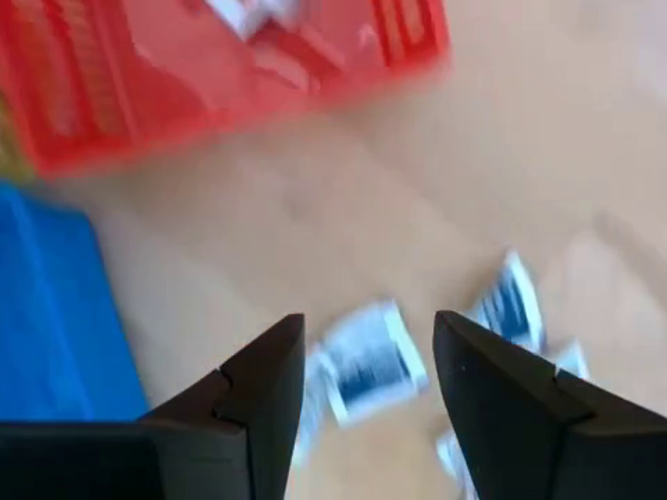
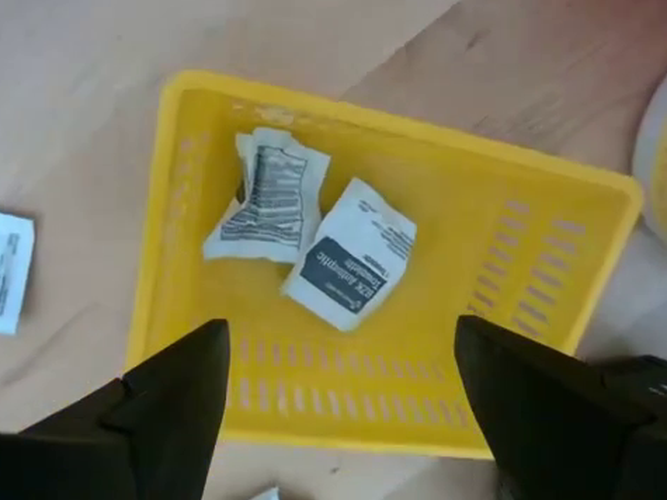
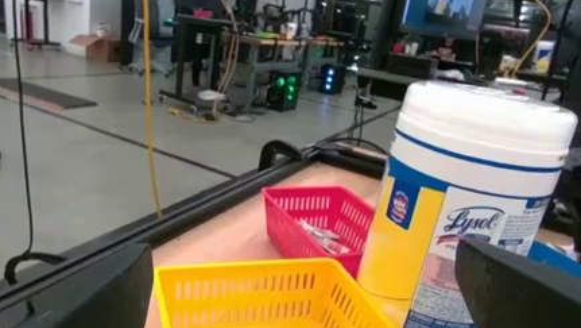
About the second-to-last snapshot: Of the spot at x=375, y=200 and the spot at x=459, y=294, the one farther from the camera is the spot at x=459, y=294.
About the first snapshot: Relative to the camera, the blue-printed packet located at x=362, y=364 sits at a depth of 219 millimeters.
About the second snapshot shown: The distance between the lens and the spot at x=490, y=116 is 191 millimeters.
